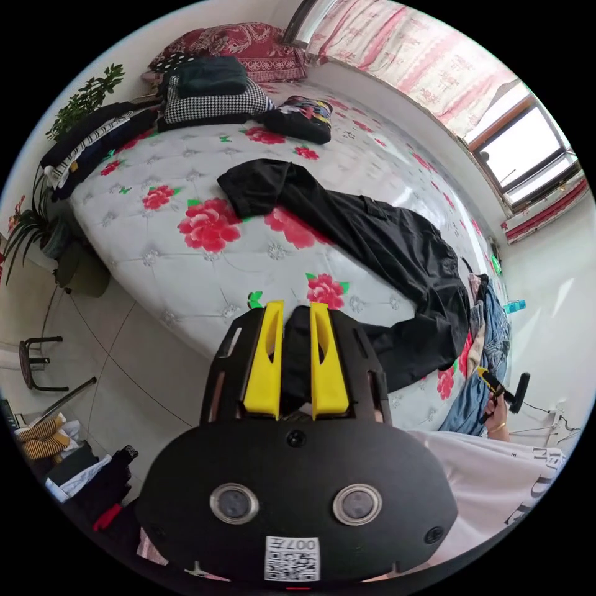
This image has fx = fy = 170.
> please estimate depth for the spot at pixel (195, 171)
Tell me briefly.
About 279 mm.
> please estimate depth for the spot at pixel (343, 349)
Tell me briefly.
About 84 mm.
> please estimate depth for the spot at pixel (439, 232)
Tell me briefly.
About 456 mm.
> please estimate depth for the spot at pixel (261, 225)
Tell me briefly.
About 290 mm.
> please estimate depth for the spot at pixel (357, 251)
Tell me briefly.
About 328 mm.
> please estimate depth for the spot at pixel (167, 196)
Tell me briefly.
About 248 mm.
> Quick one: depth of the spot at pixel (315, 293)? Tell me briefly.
Depth: 287 mm.
